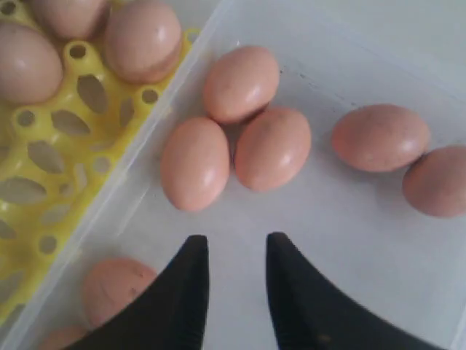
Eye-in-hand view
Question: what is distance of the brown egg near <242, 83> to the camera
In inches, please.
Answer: 8.5 in

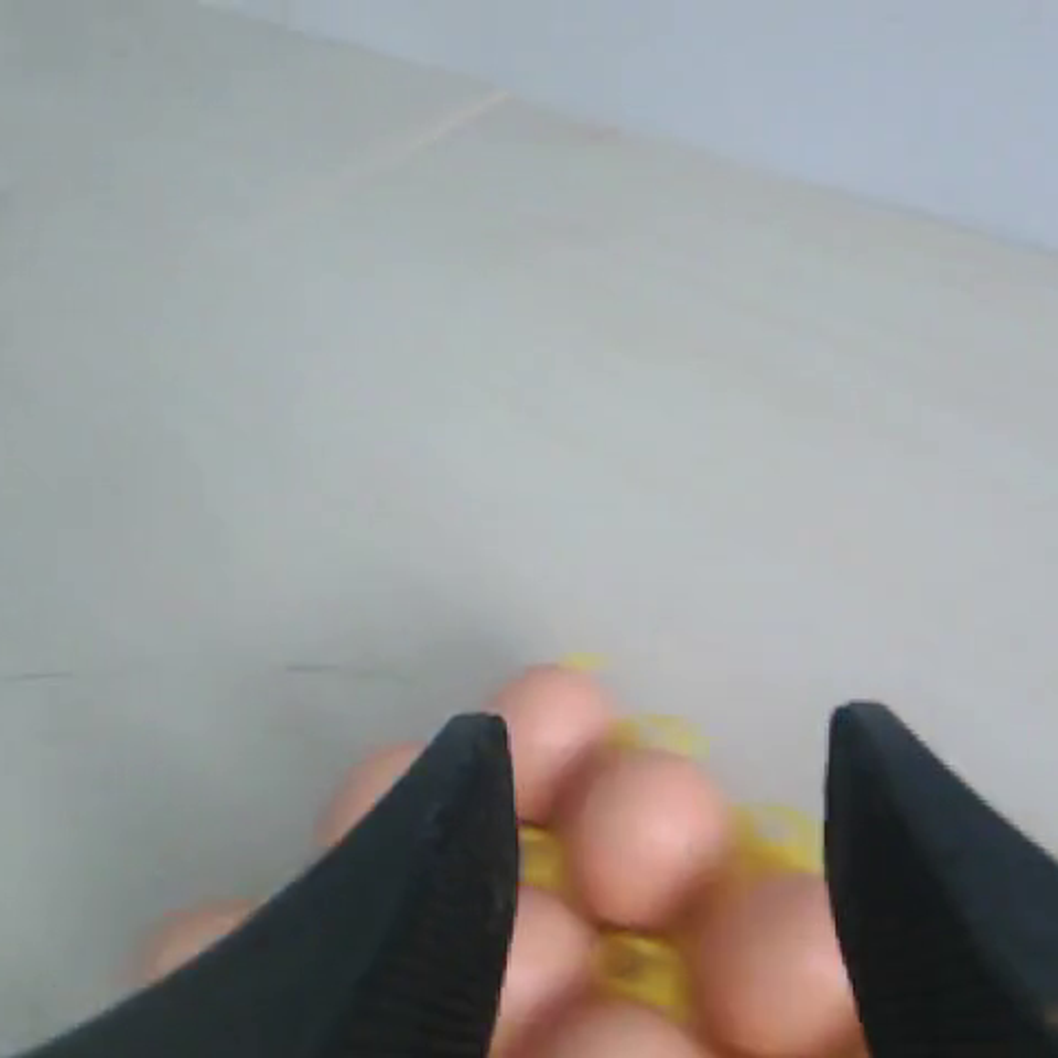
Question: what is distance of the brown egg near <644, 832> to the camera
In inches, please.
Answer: 10.2 in

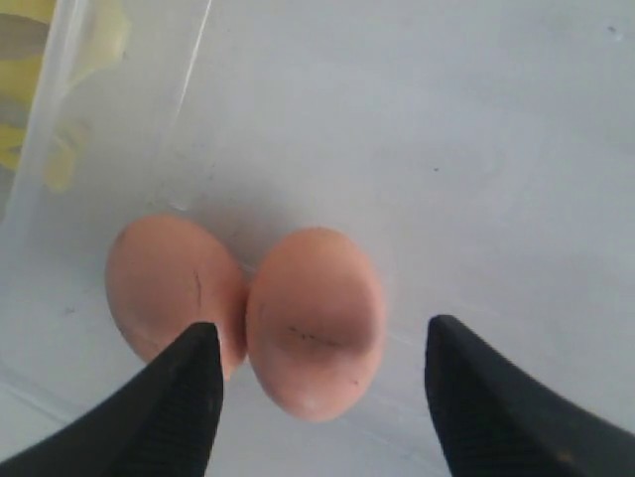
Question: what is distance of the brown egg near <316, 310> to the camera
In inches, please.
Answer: 5.3 in

